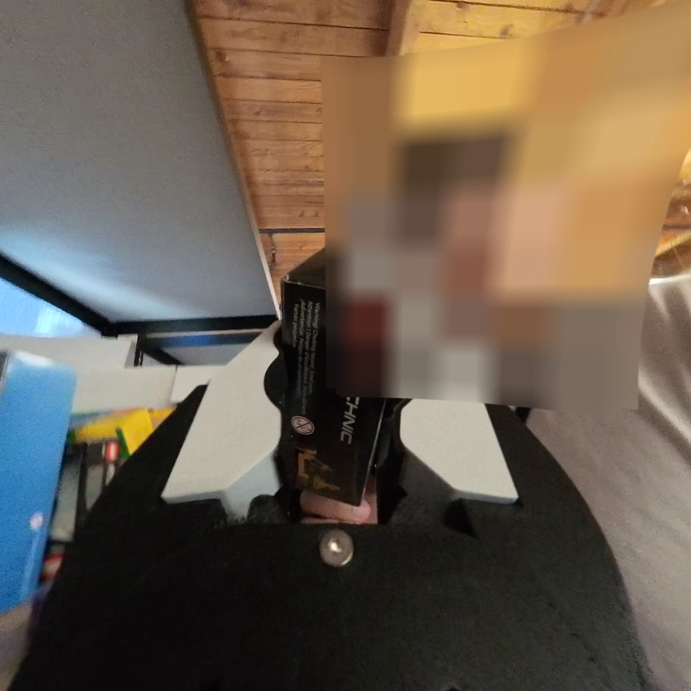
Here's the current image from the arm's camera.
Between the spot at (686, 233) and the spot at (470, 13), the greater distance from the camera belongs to the spot at (686, 233).
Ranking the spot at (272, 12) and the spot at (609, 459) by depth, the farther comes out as the spot at (272, 12).
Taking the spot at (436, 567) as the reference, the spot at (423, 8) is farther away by 1.31 metres.
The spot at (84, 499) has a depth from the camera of 0.32 metres.
